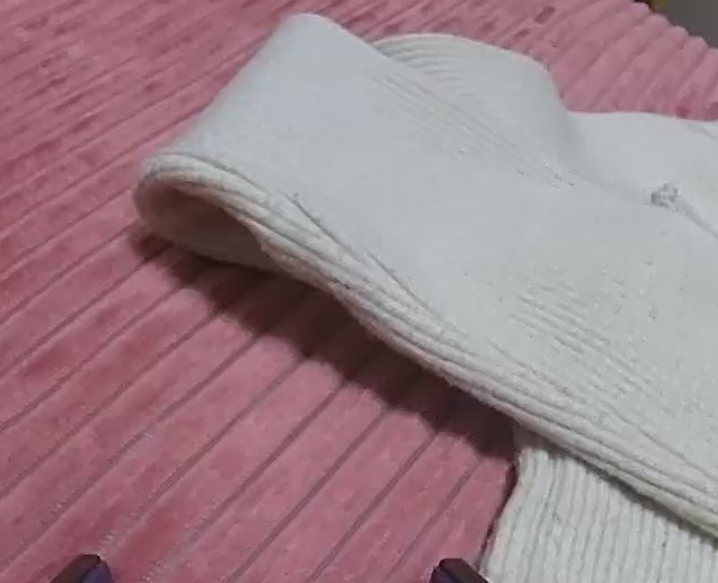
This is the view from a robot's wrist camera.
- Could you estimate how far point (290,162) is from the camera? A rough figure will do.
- 0.20 metres
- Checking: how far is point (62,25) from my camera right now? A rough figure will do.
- 0.30 metres
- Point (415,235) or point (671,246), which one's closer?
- point (415,235)
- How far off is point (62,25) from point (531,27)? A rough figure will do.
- 0.21 metres
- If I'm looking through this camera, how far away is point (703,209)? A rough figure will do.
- 0.29 metres
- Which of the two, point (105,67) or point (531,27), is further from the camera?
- point (531,27)
